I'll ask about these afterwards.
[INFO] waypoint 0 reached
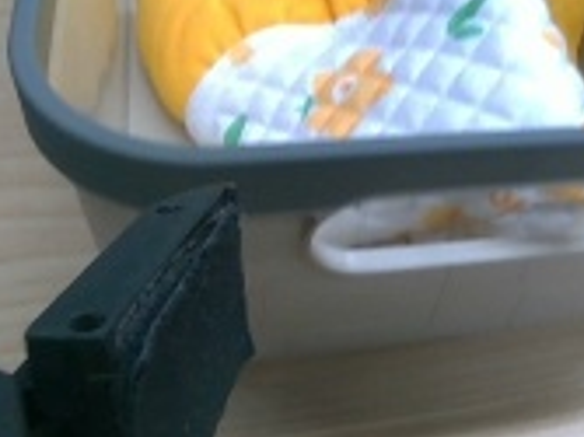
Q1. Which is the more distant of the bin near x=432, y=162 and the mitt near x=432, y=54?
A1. The mitt is farther.

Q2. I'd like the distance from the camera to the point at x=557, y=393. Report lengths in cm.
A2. About 21.0 centimeters from the camera.

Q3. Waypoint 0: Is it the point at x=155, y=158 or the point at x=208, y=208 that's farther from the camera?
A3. The point at x=155, y=158 lies farther out.

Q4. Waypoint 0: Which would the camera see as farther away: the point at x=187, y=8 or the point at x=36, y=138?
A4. The point at x=187, y=8 is the more distant one.

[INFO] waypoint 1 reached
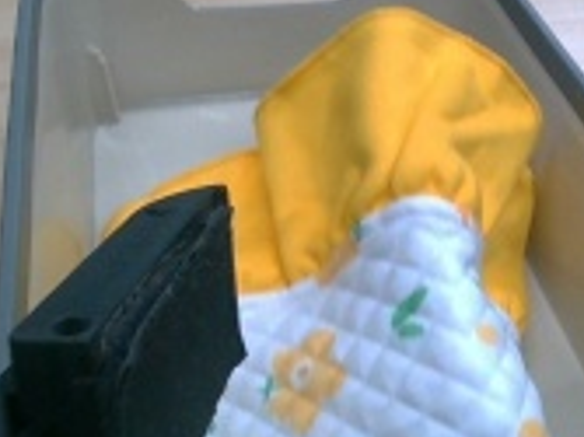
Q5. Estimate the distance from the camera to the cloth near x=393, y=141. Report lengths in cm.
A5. The camera is 23.1 centimeters from the cloth near x=393, y=141.

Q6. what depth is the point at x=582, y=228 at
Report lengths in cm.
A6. The point at x=582, y=228 sits about 27.2 centimeters away.

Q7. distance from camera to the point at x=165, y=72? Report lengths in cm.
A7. It's roughly 37.4 centimeters from the lens.

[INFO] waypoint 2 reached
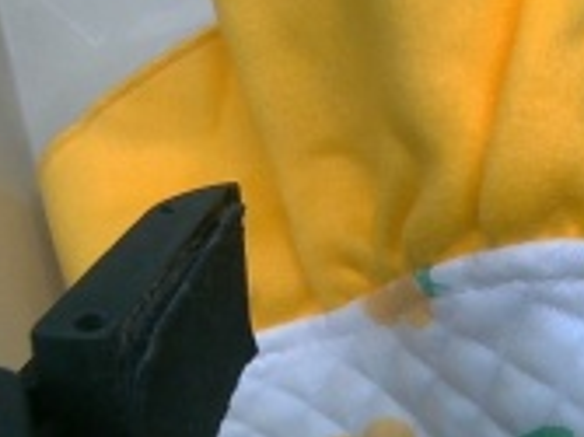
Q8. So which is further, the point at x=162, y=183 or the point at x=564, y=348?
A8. Looks like the point at x=162, y=183.

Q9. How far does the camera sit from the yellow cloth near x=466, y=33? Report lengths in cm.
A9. The yellow cloth near x=466, y=33 sits about 11.1 centimeters away.

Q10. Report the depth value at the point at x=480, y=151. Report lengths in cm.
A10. 11.1 centimeters.

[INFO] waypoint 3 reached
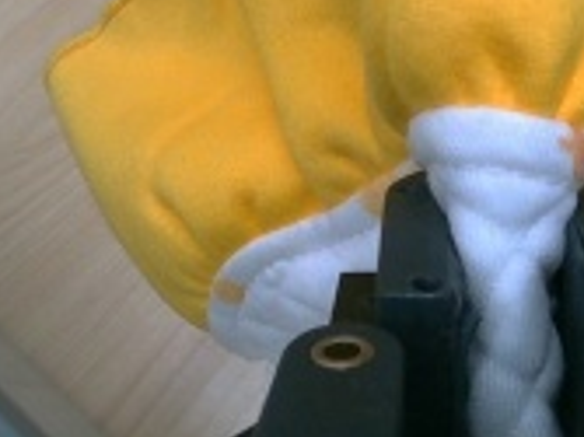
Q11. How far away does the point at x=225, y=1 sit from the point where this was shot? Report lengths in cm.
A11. Roughly 14.8 centimeters.

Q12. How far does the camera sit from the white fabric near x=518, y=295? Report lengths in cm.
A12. I'd estimate 8.4 centimeters.

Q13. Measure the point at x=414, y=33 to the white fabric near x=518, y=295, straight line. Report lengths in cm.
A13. Looks like 3.2 centimeters.

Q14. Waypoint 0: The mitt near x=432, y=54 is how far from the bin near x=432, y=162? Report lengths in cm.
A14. My estimate is 6.0 centimeters.

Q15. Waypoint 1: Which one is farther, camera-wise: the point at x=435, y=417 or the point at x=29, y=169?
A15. I think the point at x=29, y=169.

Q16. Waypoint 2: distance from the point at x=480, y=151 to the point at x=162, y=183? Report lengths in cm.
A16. Approximately 9.1 centimeters.

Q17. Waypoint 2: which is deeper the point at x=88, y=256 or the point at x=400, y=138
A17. The point at x=88, y=256 is further away.

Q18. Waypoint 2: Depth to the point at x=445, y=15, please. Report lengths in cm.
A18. 11.2 centimeters or so.

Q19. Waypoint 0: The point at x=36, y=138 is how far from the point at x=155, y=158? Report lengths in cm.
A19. Estimated: 2.7 centimeters.

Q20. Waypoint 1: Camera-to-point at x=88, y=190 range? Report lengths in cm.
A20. Depth: 33.8 centimeters.

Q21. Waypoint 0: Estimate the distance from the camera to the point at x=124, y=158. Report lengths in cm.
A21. 13.9 centimeters from the camera.

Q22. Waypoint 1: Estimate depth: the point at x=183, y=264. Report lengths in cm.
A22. Somewhere near 8.5 centimeters.

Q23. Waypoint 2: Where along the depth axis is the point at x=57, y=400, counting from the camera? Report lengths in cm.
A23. Roughly 7.1 centimeters from the viewpoint.

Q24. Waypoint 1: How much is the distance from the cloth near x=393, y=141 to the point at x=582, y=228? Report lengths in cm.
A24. Looks like 9.1 centimeters.

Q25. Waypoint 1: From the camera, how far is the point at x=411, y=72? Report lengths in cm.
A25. The point at x=411, y=72 sits about 24.7 centimeters away.

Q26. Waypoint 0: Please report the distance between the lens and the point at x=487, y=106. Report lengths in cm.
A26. 17.5 centimeters, roughly.

